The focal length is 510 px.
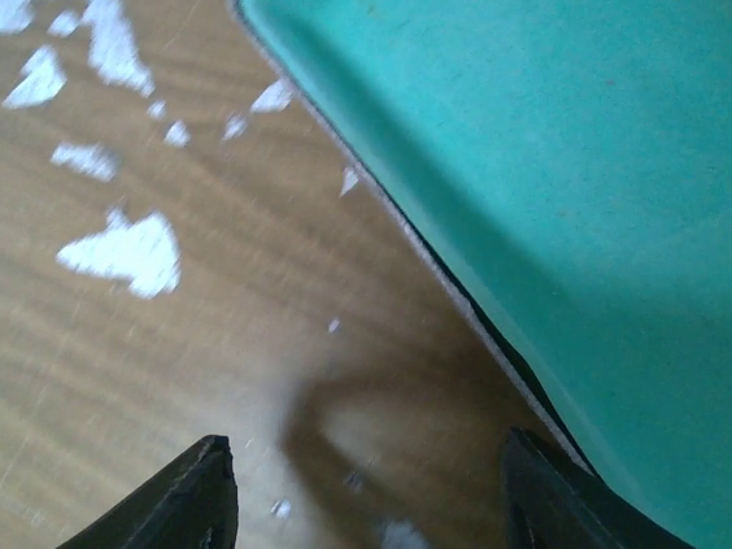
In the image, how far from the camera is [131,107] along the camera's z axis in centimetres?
12.1

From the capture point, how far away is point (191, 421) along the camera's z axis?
0.11 m

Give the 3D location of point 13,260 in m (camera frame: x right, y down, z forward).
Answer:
(-0.090, -0.004, 0.128)

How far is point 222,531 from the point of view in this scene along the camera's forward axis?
0.09 meters

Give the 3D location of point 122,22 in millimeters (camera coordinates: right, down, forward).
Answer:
(-59, -61, 123)

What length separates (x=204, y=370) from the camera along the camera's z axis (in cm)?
11.3

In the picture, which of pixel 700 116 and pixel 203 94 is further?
pixel 203 94

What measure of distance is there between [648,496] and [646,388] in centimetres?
1.9

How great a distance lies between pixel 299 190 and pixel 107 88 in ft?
0.19

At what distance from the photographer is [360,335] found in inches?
4.11

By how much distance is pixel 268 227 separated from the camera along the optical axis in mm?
111

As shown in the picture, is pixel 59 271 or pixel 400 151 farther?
pixel 59 271

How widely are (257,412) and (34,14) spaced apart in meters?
0.12

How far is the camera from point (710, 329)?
0.09 m

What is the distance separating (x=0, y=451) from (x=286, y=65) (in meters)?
0.12

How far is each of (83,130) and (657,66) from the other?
4.96 inches

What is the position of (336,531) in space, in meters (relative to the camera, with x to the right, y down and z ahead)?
(-0.006, 0.054, 0.104)

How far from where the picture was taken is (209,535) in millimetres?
84

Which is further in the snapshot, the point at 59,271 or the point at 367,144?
the point at 59,271

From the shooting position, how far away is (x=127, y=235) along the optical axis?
0.12 meters

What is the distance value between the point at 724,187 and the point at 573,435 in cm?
5.1
